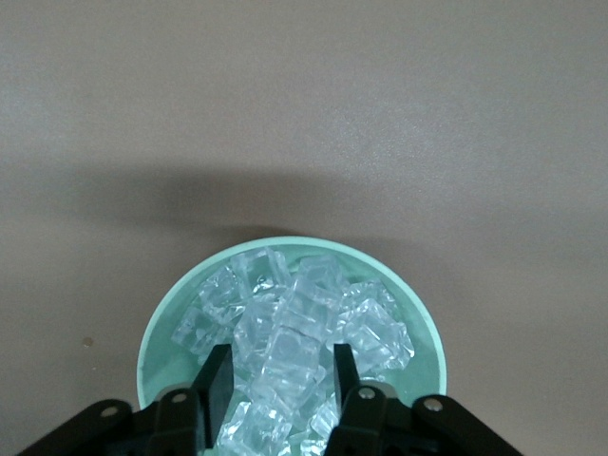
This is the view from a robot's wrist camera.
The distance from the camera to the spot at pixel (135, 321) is 213 millimetres.
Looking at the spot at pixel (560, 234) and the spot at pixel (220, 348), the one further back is the spot at pixel (560, 234).
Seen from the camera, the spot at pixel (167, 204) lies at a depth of 202 millimetres.
